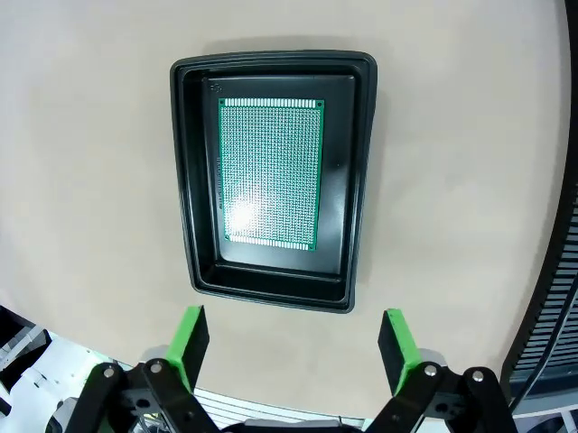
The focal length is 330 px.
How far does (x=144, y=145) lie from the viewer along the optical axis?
0.851 feet

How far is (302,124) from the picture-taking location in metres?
0.225

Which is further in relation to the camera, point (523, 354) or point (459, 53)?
point (523, 354)

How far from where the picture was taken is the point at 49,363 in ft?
1.764

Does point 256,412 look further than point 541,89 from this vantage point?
Yes

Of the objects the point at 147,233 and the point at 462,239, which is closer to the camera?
the point at 462,239

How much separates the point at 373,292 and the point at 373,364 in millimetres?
92

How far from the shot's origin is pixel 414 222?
0.239m

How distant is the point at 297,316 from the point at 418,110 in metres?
0.208

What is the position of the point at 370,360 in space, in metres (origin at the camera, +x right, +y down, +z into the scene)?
(0.083, 0.137, 0.301)

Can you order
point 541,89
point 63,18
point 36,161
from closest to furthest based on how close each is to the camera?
point 541,89 → point 63,18 → point 36,161

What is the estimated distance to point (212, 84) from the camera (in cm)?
22.4

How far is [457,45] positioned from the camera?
0.593ft

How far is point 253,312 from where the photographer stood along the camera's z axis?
30.5 cm

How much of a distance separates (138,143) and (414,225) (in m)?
0.244

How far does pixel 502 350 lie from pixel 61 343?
84.2 centimetres

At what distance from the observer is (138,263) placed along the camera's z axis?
31.3 cm

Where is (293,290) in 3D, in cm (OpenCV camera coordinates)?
(0.4, 5.3, 26.3)

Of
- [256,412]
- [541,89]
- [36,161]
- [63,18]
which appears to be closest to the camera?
[541,89]

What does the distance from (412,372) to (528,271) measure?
0.731ft

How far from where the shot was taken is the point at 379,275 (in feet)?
0.860

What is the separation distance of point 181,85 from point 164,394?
0.197 m

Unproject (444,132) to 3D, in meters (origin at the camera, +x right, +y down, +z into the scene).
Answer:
(0.112, -0.067, 0.208)
